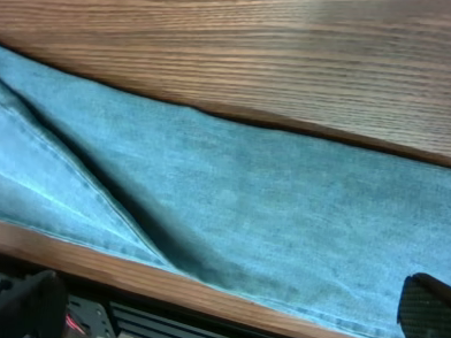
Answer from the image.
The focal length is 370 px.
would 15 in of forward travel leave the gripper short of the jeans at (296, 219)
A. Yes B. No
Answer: B. No
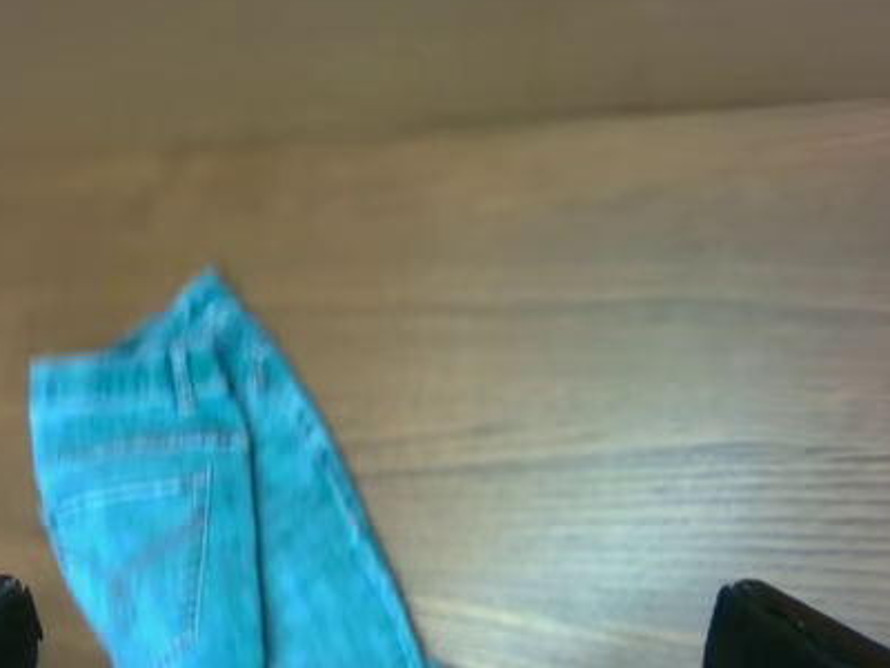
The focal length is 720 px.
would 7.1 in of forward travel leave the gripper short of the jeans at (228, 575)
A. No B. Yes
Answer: B. Yes
